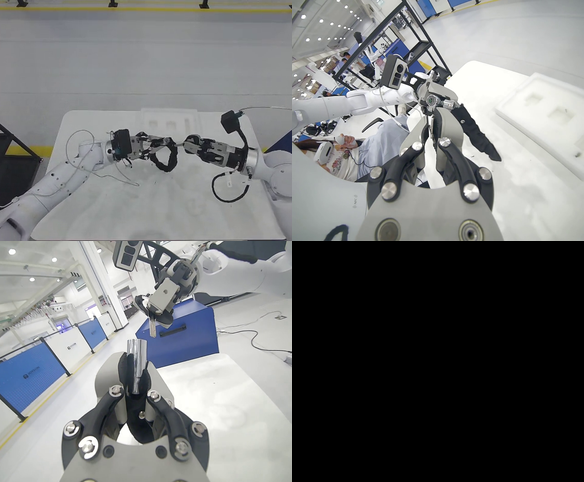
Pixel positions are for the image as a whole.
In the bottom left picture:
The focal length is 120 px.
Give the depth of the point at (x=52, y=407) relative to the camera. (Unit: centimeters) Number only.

204.6

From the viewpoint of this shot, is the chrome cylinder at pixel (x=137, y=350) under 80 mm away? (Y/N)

N

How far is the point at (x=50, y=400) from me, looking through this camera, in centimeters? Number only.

235.5

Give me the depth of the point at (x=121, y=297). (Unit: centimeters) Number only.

676.7

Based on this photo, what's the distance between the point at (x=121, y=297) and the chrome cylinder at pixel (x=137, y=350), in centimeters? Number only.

765.5

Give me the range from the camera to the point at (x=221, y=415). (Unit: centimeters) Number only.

35.5

